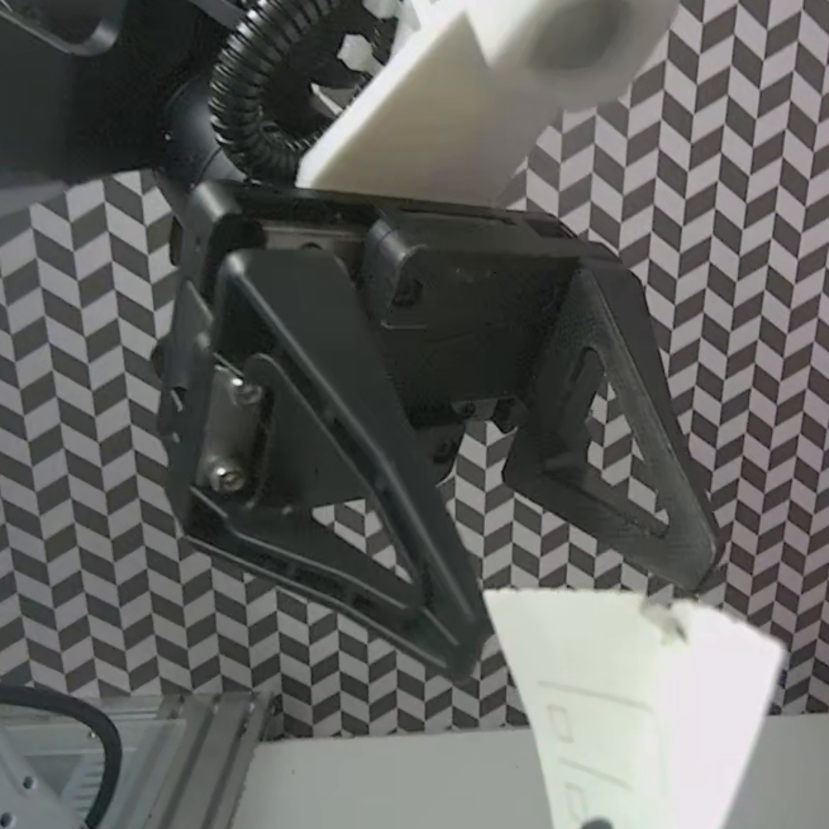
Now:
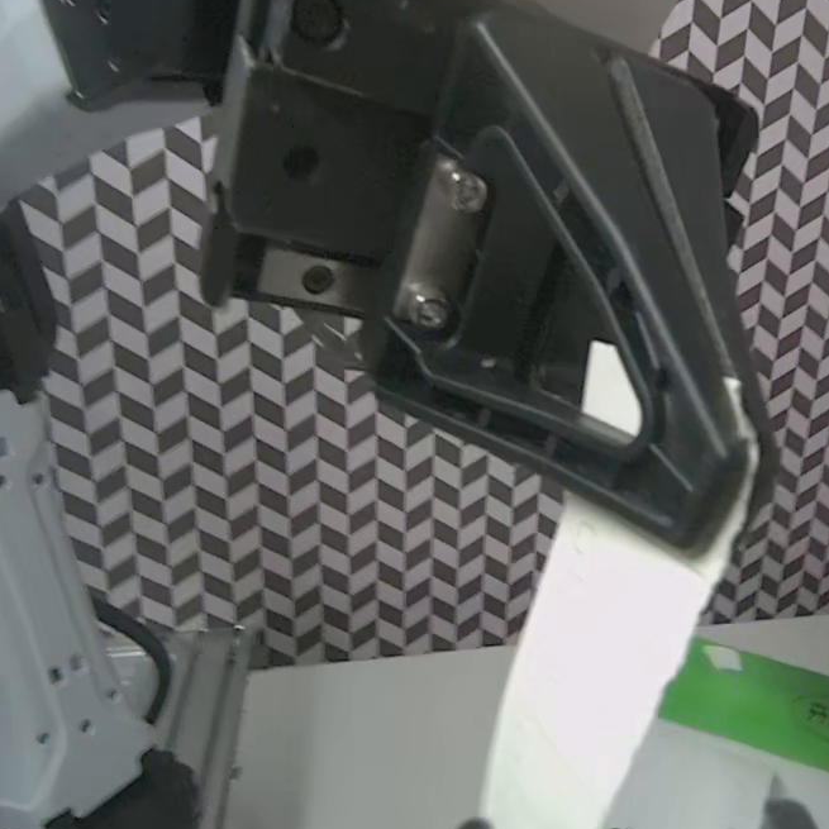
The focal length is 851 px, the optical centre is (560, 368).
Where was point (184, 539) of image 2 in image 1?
[191, 600]
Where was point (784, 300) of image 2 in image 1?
out of view
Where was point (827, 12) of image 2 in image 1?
out of view
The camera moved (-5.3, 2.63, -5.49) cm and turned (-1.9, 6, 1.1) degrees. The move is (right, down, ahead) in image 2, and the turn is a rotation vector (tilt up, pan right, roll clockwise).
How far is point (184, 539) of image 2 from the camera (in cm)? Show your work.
Match in image 1: (191, 600)
Lens distortion: small, but non-square pixels can throw off triangulation
Depth ≈ 73.3 cm
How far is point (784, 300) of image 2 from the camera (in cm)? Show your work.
Match in image 1: out of view, so can't triangulate
Depth ≈ 79.7 cm
